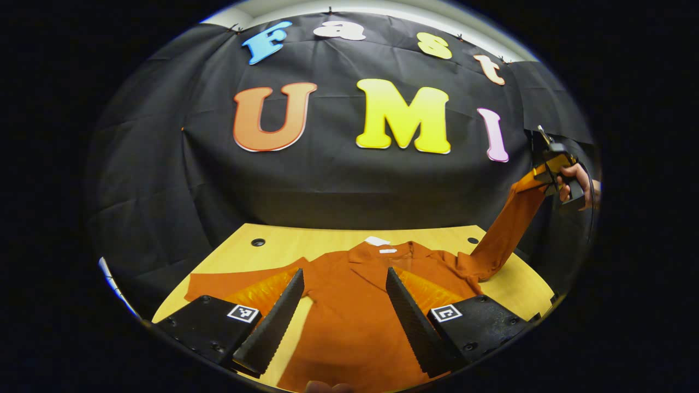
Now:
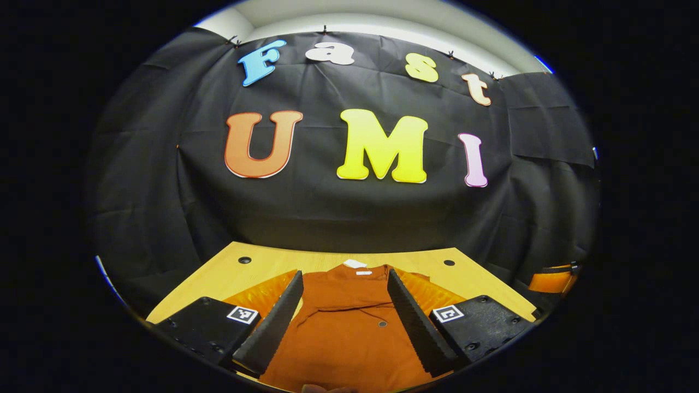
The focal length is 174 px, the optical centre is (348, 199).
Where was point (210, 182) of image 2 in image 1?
[219, 161]
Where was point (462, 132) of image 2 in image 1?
[481, 107]
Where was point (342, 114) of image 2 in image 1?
[358, 84]
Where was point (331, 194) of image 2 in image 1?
[351, 164]
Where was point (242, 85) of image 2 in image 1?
[249, 64]
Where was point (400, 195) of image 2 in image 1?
[424, 165]
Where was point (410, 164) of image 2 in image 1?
[434, 133]
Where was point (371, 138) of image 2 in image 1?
[391, 107]
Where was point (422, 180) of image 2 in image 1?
[447, 151]
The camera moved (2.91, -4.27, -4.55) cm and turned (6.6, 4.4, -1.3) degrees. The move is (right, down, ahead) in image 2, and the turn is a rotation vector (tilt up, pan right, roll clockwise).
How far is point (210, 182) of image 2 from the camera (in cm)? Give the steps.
Match in image 1: (219, 161)
Lens distortion: too large to triangulate
Estimated depth: about 56.4 cm
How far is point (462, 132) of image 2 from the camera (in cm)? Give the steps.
Match in image 1: (481, 107)
Lens distortion: too large to triangulate
Estimated depth: about 64.5 cm
